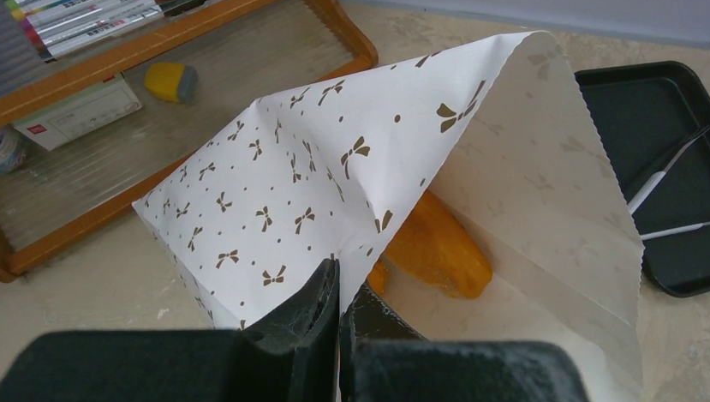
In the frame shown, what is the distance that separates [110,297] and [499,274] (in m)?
0.392

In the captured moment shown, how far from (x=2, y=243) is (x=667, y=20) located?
99.0 centimetres

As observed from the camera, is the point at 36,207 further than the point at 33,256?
Yes

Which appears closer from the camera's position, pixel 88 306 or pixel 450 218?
pixel 450 218

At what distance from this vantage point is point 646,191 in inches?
18.89

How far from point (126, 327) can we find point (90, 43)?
0.275 meters

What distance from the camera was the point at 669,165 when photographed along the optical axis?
0.502 m

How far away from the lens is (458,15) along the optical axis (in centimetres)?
58.9

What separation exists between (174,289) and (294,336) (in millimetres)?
386

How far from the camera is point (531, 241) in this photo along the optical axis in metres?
0.185

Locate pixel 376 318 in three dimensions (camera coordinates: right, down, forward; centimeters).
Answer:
(0.5, 2.7, 8.5)

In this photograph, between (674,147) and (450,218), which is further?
(674,147)

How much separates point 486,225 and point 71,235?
414 millimetres

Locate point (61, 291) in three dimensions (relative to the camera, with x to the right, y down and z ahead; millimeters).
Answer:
(-310, 96, 390)

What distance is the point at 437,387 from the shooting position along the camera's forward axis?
0.030 metres

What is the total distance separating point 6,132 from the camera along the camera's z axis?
1.260ft

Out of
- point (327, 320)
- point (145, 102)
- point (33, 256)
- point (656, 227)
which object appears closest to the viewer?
point (327, 320)

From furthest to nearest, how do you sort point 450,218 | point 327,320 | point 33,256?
point 33,256
point 450,218
point 327,320

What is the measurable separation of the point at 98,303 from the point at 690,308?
2.359 feet

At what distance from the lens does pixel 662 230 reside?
1.651 feet

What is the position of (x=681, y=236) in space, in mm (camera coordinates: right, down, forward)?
(458, 49, 503)

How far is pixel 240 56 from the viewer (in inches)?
20.06

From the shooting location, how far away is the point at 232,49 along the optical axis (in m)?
0.511
